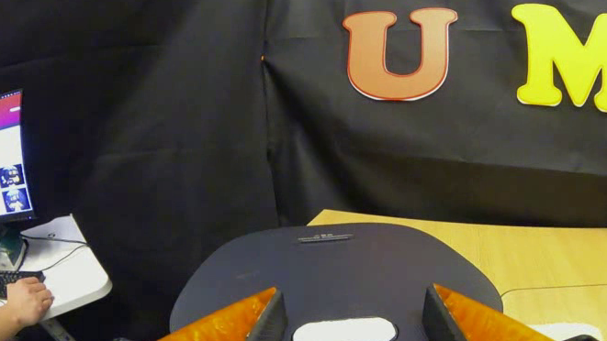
depth of the closed rice cooker at (335, 280): 7.3 inches
3D distance between the pale button at (344, 334) and the closed rice cooker at (335, 280): 2.3 inches
distance from camera to the point at (231, 204): 35.7 inches
